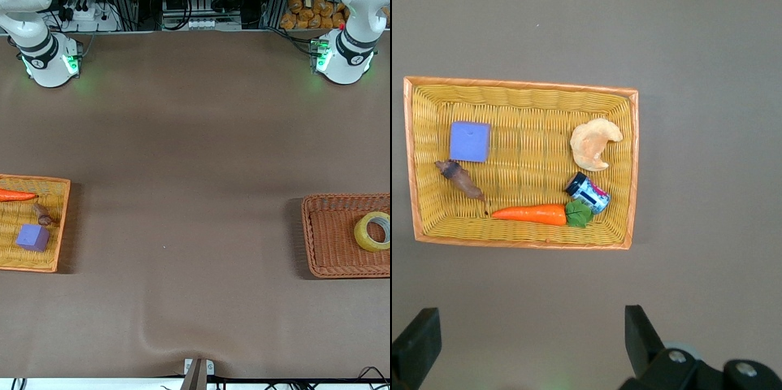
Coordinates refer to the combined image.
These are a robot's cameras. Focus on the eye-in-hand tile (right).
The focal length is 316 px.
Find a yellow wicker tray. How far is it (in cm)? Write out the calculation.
Position in the image: (520, 241)
Endpoints: (409, 159), (637, 168)
Apparent size = sqrt((637 - 409)**2 + (168 - 159)**2) = 228 px
True size ~ 39.4 cm
Distance from the camera = focal length * true size / apparent size = 316 * 39.4 / 228 = 54.6 cm
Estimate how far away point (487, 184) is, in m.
0.61
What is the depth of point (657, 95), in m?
0.59
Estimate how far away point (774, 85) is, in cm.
60.0
